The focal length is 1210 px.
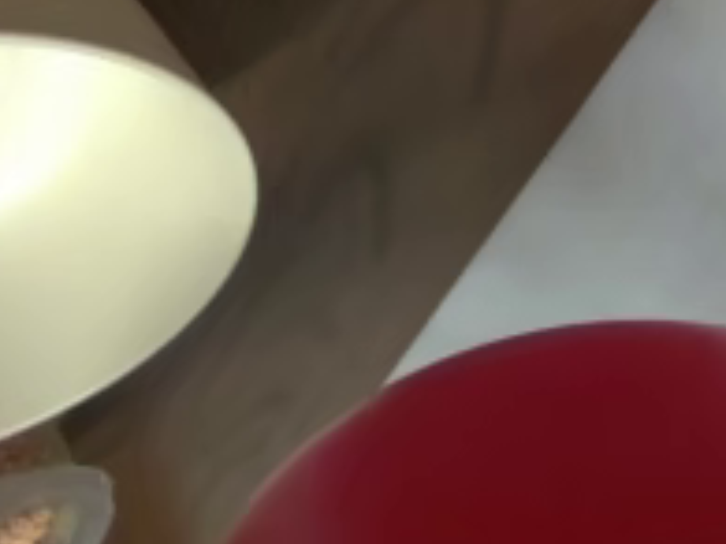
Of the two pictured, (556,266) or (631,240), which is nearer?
(631,240)

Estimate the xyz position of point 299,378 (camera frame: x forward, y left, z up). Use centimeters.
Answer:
(67.0, 3.7, -5.8)

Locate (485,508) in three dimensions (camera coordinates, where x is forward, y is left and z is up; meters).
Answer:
(0.076, -0.007, -0.014)

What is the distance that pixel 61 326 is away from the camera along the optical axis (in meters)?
0.32

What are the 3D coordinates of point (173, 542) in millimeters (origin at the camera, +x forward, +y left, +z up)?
(845, 135, -189)

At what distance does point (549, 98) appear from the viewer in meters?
0.51

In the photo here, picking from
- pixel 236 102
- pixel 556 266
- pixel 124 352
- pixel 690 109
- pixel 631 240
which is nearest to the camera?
pixel 124 352

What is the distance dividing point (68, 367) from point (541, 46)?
0.24 metres

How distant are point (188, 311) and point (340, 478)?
0.22 m

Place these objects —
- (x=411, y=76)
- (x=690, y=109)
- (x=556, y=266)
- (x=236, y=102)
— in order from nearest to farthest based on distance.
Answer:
(x=236, y=102), (x=411, y=76), (x=690, y=109), (x=556, y=266)

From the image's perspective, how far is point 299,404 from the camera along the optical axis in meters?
0.71

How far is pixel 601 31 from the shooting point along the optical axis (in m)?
0.48

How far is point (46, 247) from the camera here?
319 mm

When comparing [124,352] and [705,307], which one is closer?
[124,352]

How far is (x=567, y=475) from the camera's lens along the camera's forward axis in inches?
2.99

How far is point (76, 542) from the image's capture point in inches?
21.24

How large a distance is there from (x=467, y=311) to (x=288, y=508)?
0.56m

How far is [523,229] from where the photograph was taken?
588 mm

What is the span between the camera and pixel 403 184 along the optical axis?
0.52 meters

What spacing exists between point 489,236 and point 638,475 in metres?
0.53

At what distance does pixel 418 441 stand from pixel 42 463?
404 millimetres

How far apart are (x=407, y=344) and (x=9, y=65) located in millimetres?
429

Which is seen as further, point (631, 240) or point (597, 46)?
point (631, 240)
